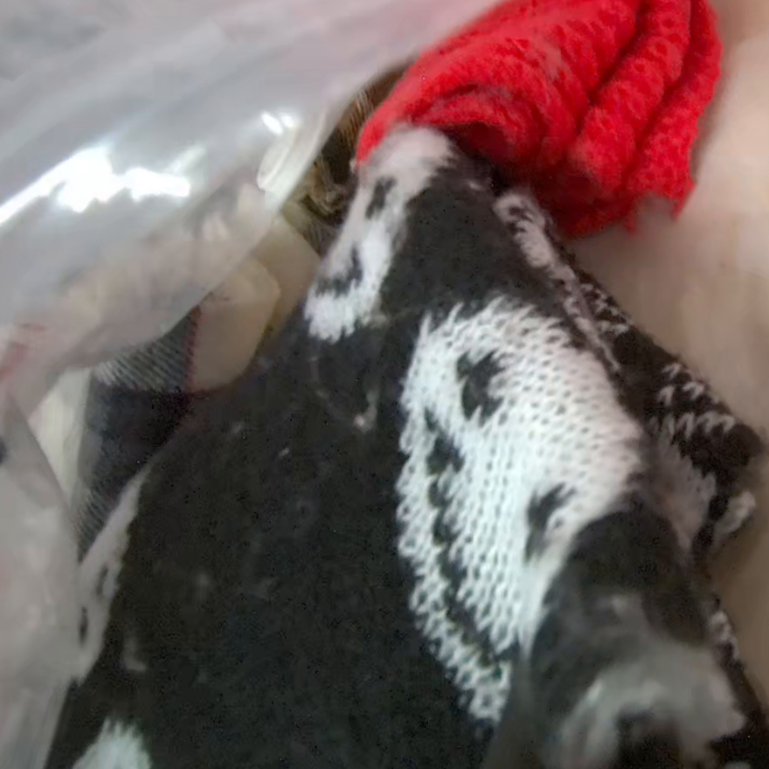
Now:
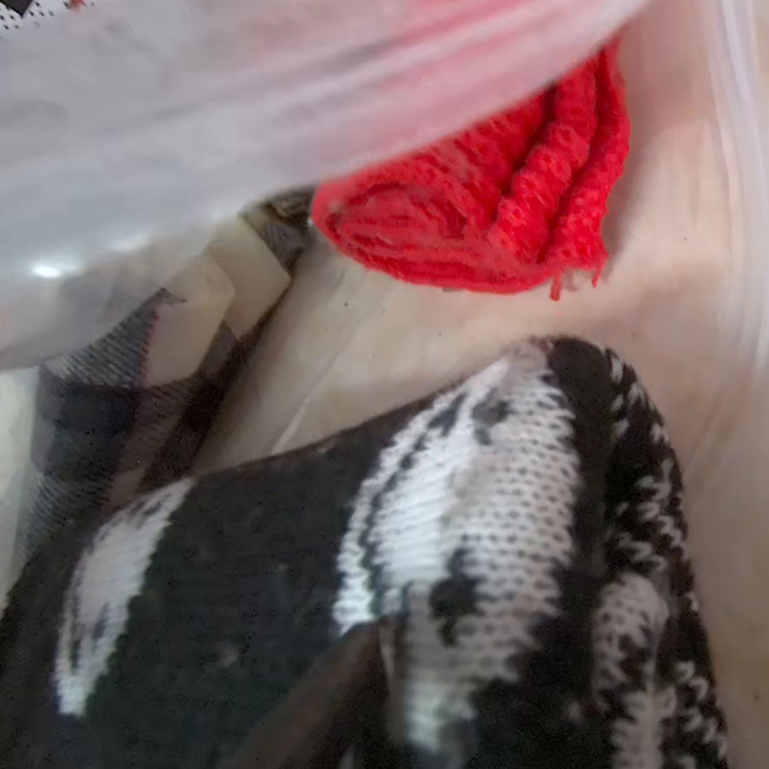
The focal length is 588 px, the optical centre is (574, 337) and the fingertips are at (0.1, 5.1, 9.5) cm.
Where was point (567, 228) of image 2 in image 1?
[653, 149]
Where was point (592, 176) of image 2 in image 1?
[681, 97]
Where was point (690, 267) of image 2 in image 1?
out of view
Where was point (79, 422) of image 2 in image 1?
[125, 431]
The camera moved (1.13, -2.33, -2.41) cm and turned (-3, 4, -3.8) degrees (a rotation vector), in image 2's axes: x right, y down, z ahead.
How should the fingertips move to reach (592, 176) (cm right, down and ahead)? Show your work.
In image 1: (681, 97)
Lens distortion: small
With the camera's turn undone = (681, 97) rotated by (3, -4, 3.8) degrees = (658, 70)
Disparity in y = 70 − 176 = -106 px
Pixels from centre = 70 − 337 = -267 px
Depth = (focal length × move down − pixels from centre × move ahead) ÷ disparity = (588 × (-2.33) − (-267) × (-2.41)) ÷ (-106) = (-1370.04 − 643.47) ÷ (-106) = -2013.51 ÷ (-106) = 19.0 cm
Right of the camera ≈ 0.6 cm
Down from the camera ≈ -4.8 cm
From the fingertips = (right, down, depth) − fingertips = (0.6, -4.8, 19.0) − (0.1, 5.1, 9.5) = (0.5, -9.9, 9.5) cm
Between the fingers? no
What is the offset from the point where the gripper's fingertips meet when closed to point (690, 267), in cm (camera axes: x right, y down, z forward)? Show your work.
In image 1: out of view, so can't triangulate
Depth ≈ 17.9 cm
Right of the camera = (x − centre x) × depth ÷ focal length = (690 − 574) × 17.9 ÷ 588 = 3.5 cm
Down from the camera = (y − centre y) × depth ÷ focal length = (267 − 337) × 17.9 ÷ 588 = -2.1 cm
From the fingertips = (right, down, depth) − fingertips = (3.5, -2.1, 17.9) − (0.1, 5.1, 9.5) = (3.4, -7.2, 8.4) cm
Between the fingers? no
